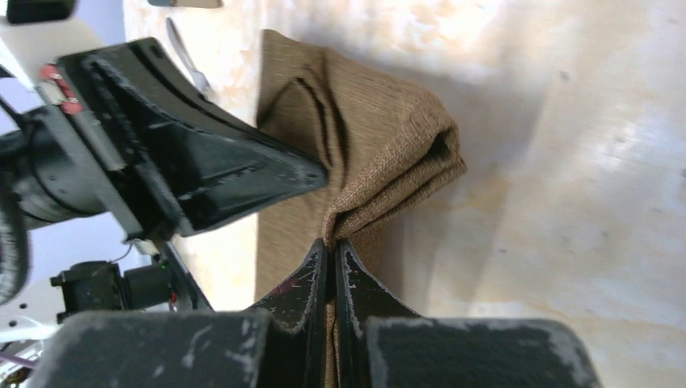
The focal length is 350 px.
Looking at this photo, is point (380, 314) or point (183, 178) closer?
point (380, 314)

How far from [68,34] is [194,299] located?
1.280 ft

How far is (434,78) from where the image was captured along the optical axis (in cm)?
15.0

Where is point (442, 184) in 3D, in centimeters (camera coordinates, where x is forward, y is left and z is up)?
(13.4, -3.8, 0.4)

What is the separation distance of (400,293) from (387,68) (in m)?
0.114

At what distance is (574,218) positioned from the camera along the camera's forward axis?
0.383 ft

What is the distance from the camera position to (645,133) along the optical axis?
10.0 cm

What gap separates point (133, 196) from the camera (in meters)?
0.175

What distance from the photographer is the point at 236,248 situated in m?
0.347

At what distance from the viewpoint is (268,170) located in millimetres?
191

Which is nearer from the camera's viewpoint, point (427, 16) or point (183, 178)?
point (427, 16)

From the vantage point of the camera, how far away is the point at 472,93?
0.453 ft

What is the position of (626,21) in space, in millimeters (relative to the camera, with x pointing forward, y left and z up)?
(99, -81, 50)

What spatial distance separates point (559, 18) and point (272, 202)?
15.3cm

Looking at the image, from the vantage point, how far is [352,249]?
0.416ft

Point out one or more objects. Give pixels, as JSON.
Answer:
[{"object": "napkin", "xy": [380, 137]}]

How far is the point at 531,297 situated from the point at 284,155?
0.433ft

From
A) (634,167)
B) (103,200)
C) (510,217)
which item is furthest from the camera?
(103,200)
